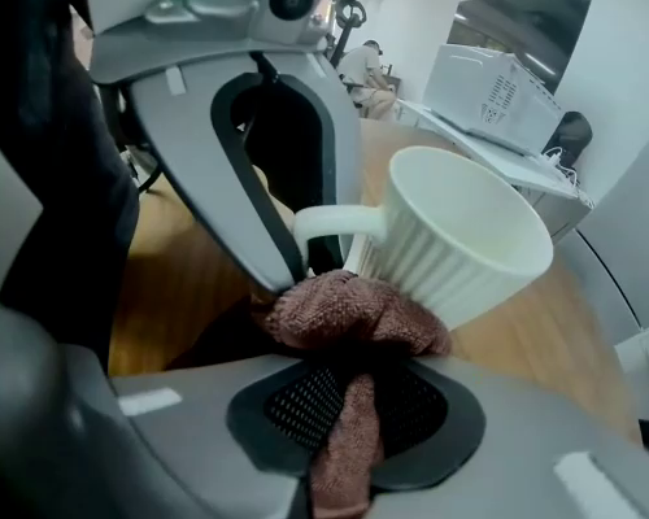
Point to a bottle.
not found

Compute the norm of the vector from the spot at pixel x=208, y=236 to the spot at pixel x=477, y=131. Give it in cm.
69.0 cm

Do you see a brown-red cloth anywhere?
yes

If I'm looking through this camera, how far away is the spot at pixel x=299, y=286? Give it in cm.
7.6 cm

